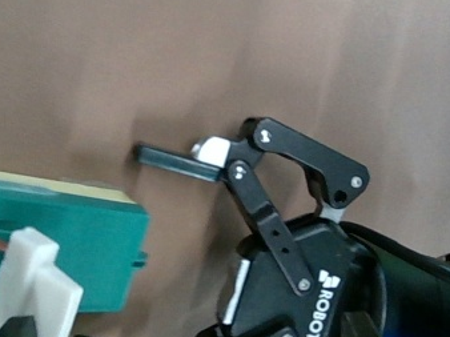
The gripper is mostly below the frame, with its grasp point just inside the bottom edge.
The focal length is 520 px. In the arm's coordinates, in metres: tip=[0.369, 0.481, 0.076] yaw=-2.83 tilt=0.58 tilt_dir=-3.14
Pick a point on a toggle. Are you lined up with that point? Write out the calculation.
Toggle: pixel (29, 295)
Where the gripper would land: (126, 253)
Gap right in the image ≈ -0.044 m
Gap up in the image ≈ 0.017 m, ignoring height (the point only appears below the landing spot because of the viewpoint)
Image right, in the arm's axes = (cos(yaw), sin(yaw)) = (cos(-2.83), sin(-2.83)) = (-0.952, -0.307)
Image up, in the arm's axes = (-sin(yaw), cos(yaw)) = (0.307, -0.952)
Move = gap right × image right + gap up × image up = -0.044 × (-0.952, -0.307) + 0.017 × (0.307, -0.952) = (0.047, -0.003) m
Target = tip + move = (0.369, 0.481) + (0.047, -0.003) = (0.416, 0.478) m
Distance to move = √(0.047² + (-0.003)²) = 0.047 m
Lined up (within 0.02 m)? 0.047 ≥ 0.02, so no
